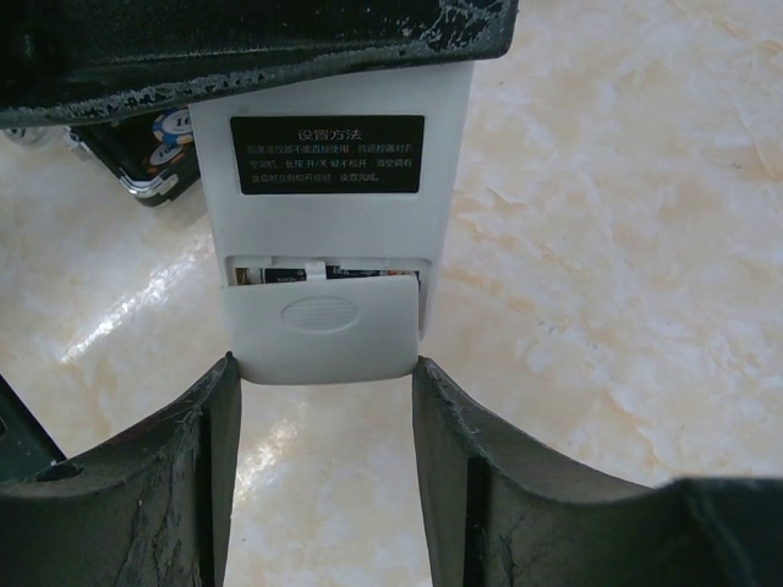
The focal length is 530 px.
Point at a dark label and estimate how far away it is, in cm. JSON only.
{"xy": [302, 153], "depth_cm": 10.1}
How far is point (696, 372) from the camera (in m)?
0.319
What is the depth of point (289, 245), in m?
0.117
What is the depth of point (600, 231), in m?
0.339
